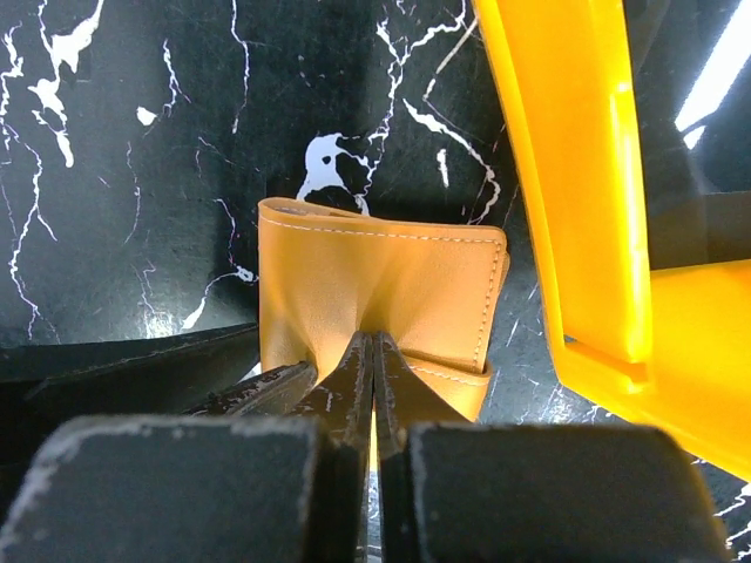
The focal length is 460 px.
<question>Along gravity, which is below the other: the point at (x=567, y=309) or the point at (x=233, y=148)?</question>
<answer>point at (x=233, y=148)</answer>
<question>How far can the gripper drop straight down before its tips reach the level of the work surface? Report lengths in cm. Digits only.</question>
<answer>1.6</answer>
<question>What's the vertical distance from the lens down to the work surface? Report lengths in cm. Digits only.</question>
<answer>13.3</answer>
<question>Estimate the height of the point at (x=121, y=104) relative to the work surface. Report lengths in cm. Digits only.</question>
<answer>0.0</answer>
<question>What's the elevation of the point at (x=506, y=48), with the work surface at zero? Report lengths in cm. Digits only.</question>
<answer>3.2</answer>
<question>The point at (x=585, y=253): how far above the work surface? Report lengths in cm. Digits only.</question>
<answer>3.8</answer>
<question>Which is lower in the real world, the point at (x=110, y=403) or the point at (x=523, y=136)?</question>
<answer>point at (x=523, y=136)</answer>
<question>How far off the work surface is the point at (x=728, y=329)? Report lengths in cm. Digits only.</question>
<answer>3.4</answer>
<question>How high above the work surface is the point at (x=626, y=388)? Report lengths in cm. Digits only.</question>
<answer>4.7</answer>
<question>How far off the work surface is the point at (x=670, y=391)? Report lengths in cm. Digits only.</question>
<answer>5.0</answer>
